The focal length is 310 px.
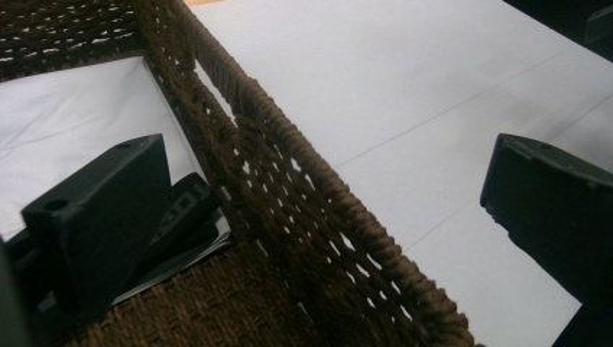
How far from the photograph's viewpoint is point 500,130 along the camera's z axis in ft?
1.156

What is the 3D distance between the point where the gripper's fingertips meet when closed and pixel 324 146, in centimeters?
19.0

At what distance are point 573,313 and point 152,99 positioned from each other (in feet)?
1.258

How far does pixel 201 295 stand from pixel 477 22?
0.562 meters

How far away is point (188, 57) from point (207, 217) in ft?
0.383

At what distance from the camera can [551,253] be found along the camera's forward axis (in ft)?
0.225

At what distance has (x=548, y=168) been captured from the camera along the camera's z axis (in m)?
0.068

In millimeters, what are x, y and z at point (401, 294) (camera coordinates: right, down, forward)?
(35, 44, 114)

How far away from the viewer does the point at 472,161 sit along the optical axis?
12.46 inches

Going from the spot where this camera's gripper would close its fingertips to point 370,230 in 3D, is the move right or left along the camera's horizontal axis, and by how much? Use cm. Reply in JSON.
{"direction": "right", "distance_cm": 1.9}

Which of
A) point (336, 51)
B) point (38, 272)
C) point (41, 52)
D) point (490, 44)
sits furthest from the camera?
point (490, 44)

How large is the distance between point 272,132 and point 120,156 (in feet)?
0.292

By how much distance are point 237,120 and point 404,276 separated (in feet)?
0.401

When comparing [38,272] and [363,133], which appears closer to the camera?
[38,272]

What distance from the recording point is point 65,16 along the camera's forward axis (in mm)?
286

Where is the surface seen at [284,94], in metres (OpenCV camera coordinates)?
(-0.024, -0.083, 0.330)

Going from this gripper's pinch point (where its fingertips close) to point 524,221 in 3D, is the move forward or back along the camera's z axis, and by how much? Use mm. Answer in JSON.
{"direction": "back", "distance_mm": 33}

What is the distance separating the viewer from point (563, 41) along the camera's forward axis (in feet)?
1.687

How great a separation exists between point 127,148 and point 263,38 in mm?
349

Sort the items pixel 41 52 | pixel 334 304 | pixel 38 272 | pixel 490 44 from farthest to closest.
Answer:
pixel 490 44 → pixel 41 52 → pixel 334 304 → pixel 38 272

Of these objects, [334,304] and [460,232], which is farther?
[460,232]

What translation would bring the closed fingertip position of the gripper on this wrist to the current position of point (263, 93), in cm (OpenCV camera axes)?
(-2.6, -3.6, 4.9)

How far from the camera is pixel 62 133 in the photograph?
0.800ft

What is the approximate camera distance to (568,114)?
0.392 meters

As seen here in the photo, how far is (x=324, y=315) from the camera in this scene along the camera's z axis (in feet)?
0.588

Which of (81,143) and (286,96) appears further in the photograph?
(286,96)

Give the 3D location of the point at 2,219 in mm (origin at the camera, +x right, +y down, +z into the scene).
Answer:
(-191, 28, 196)
